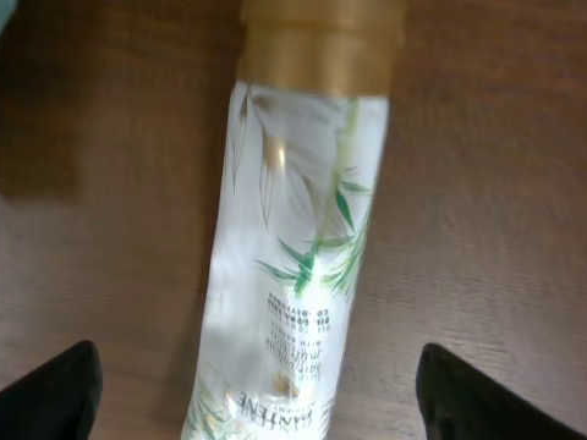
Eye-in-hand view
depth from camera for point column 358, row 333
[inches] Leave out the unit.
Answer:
7.1
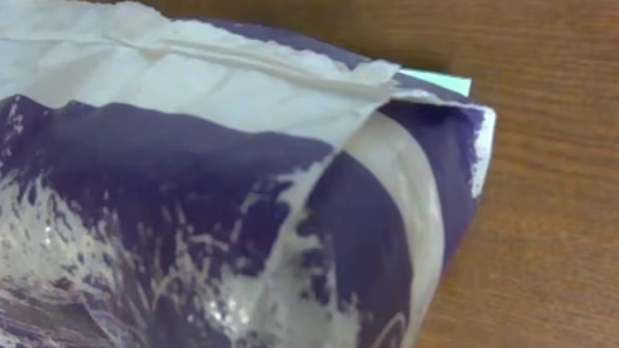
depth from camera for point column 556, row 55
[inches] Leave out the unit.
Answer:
10.0
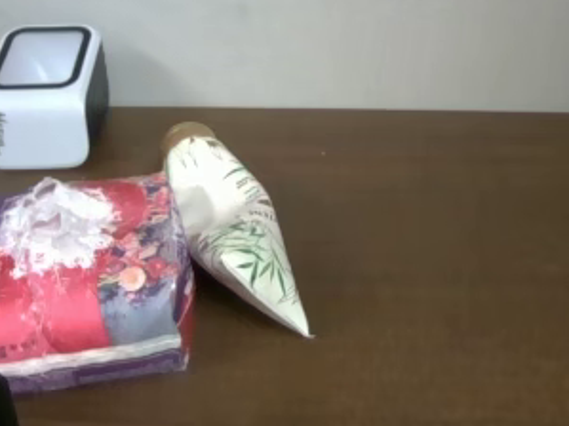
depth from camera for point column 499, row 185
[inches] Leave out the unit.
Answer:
19.2
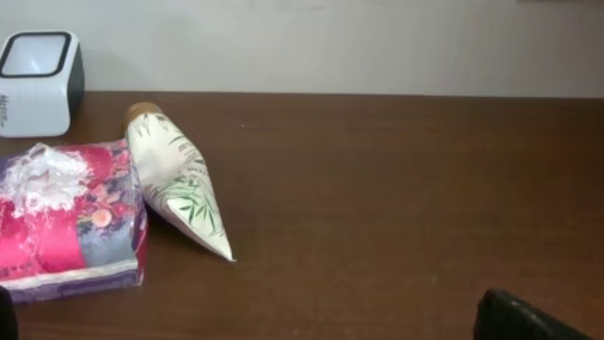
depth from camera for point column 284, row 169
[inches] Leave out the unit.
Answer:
18.1
